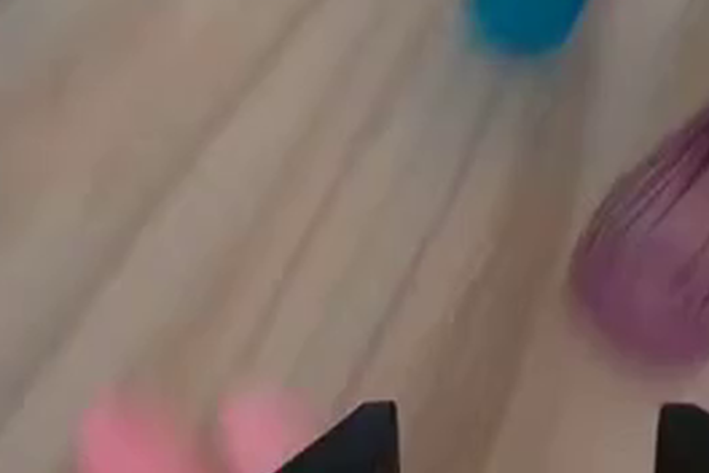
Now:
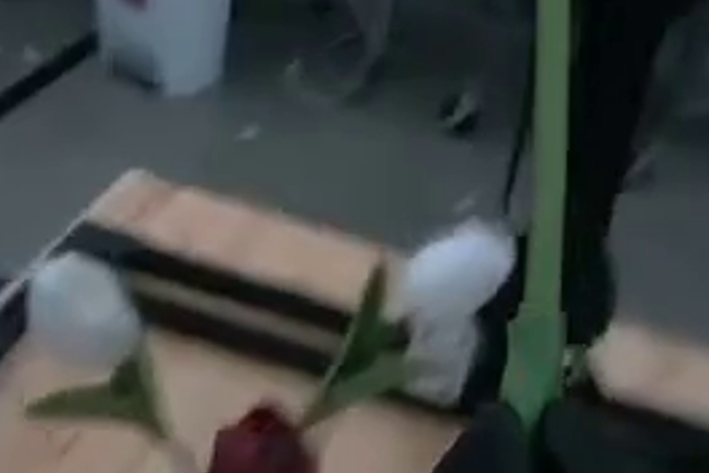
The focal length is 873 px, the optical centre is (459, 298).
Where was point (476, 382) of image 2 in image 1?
out of view
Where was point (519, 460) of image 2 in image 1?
on the gripper
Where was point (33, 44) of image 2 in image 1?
out of view
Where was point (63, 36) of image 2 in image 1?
out of view
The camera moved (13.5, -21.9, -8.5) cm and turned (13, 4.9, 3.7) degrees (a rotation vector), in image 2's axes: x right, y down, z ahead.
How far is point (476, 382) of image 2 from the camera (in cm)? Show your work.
In image 1: out of view, so can't triangulate
Estimated depth ≈ 68.2 cm
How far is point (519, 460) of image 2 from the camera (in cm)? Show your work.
In image 1: it moves with the camera, so can't triangulate
Estimated depth ≈ 8.8 cm
